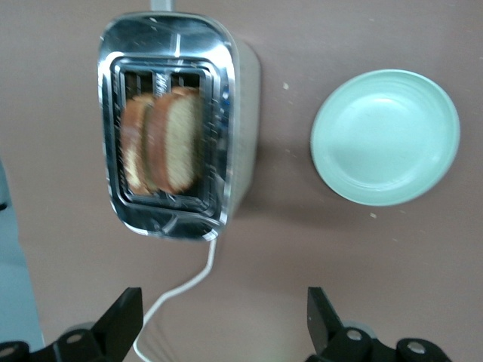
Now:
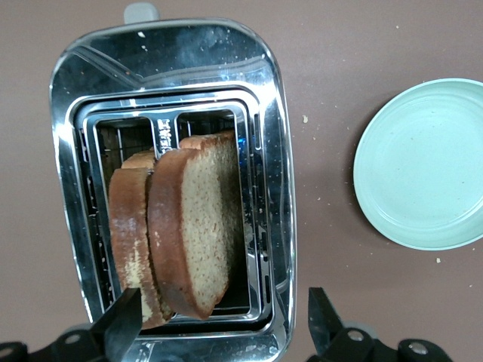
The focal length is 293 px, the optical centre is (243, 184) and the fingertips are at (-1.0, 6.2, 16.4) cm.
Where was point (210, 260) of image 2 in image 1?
[179, 161]
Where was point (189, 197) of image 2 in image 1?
[171, 120]
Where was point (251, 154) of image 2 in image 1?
[212, 103]
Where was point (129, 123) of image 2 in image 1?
[144, 73]
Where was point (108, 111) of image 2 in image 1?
[131, 64]
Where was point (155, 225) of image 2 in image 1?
[151, 132]
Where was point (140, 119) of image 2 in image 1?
[149, 72]
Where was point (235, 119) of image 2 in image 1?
[204, 80]
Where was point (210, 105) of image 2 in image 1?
[189, 69]
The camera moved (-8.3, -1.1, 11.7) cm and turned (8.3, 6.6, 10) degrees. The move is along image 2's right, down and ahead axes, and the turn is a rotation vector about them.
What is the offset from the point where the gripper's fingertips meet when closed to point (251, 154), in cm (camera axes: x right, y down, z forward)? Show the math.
Same point in image 1: (212, 103)
Lens distortion: small
Corrected for the turn = (212, 103) rotated by (-8.3, -6.6, -10) degrees = (169, 155)
Parallax in x = 169 - 251 = -82 px
Pixels from centre = 169 - 243 = -74 px
Depth = (focal length * move right - pixels from centre * move ahead) / parallax = (293 * (-8.3) - (-74) * 11.7) / (-82) = (-2431.9 - (-865.8)) / (-82) = -1566.1 / (-82) = 19.1 cm
Right of the camera = (x - centre x) * depth / focal length = (251 - 243) * 19.1 / 293 = 0.5 cm
Down from the camera = (y - centre y) * depth / focal length = (154 - 184) * 19.1 / 293 = -2.0 cm
Offset = (right, down, depth) - fingertips = (0.5, -2.0, 19.1) - (-1.0, 6.2, 16.4) = (1.5, -8.2, 2.7) cm
Is that point where the fingertips would close? no
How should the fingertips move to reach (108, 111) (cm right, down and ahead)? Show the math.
Same point in image 1: (131, 64)
Lens distortion: small
Corrected for the turn = (131, 64) rotated by (-8.3, -6.6, -10) degrees = (80, 130)
Parallax in x = 80 - 108 = -28 px
Pixels from centre = 80 - 243 = -163 px
Depth = (focal length * move right - pixels from centre * move ahead) / parallax = (293 * (-8.3) - (-163) * 11.7) / (-28) = (-2431.9 - (-1907.1)) / (-28) = -524.8 / (-28) = 18.7 cm
Right of the camera = (x - centre x) * depth / focal length = (108 - 243) * 18.7 / 293 = -8.6 cm
Down from the camera = (y - centre y) * depth / focal length = (111 - 184) * 18.7 / 293 = -4.7 cm
Offset = (right, down, depth) - fingertips = (-8.6, -4.7, 18.7) - (-1.0, 6.2, 16.4) = (-7.6, -10.9, 2.3) cm
Is that point where the fingertips would close? no
